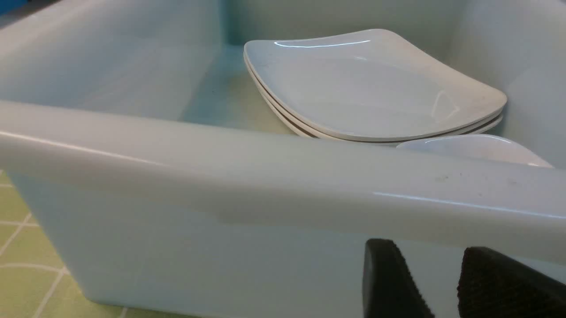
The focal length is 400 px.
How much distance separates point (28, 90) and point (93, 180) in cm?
11.1

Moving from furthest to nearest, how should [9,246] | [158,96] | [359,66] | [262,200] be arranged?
[359,66] → [158,96] → [9,246] → [262,200]

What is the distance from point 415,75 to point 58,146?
1.353 ft

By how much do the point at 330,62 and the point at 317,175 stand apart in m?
0.375

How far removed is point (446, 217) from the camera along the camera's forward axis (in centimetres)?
10.4

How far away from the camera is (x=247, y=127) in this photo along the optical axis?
0.402 m

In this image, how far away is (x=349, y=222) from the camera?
10.4 centimetres

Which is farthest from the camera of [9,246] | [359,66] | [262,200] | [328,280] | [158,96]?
[359,66]

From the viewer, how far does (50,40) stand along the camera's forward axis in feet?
0.679

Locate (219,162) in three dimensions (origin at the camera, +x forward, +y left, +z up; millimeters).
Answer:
(103, 17, 0)

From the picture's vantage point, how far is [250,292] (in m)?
0.179

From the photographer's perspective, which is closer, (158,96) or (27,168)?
(27,168)

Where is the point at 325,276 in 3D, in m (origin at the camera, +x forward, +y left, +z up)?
(0.158, -0.016, -0.045)

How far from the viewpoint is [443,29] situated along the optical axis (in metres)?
0.512

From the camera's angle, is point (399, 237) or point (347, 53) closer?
point (399, 237)

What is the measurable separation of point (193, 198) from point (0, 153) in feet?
0.195

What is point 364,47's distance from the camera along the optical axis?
47.8 cm

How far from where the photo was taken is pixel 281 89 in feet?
1.303

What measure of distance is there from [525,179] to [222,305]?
14.2cm

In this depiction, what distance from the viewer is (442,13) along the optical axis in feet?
1.650

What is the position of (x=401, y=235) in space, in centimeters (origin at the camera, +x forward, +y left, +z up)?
(11.0, -3.2, -2.0)

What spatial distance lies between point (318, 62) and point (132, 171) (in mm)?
374

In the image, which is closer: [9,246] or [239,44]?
[9,246]
